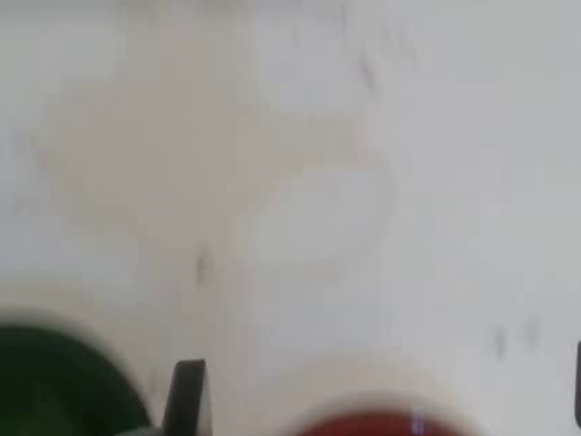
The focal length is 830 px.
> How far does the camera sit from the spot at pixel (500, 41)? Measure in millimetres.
543 millimetres
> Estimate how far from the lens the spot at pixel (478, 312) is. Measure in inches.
18.6 inches
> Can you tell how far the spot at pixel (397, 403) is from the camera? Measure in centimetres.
44.9 centimetres
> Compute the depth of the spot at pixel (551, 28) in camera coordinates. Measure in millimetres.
551 millimetres
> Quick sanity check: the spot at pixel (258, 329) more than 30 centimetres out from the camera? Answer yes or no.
yes
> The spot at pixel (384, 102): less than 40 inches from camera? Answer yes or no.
yes
